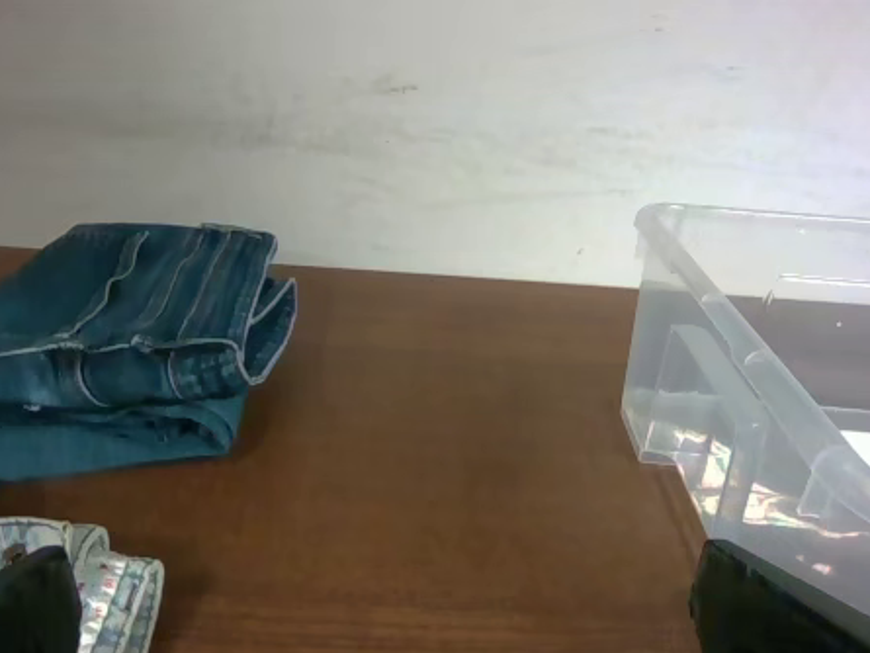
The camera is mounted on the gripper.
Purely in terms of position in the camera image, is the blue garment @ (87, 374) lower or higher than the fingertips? higher
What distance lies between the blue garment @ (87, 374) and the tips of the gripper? 0.302 m
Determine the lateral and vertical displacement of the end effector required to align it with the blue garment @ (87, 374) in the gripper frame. left: 0.167 m; down: 0.091 m
